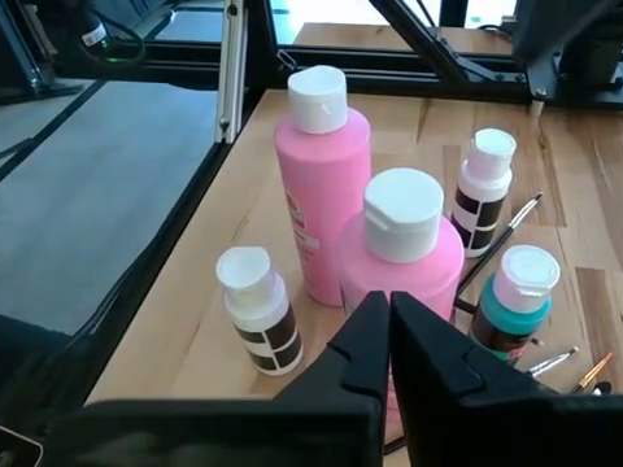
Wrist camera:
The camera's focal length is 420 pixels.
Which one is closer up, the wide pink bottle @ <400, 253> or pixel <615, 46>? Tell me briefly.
the wide pink bottle @ <400, 253>
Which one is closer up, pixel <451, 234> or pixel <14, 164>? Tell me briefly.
pixel <451, 234>
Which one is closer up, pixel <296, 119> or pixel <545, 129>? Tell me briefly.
pixel <296, 119>
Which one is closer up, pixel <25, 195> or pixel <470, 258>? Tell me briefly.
pixel <470, 258>
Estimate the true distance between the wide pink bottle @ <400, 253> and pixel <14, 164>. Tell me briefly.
I'd say 221.9 cm.
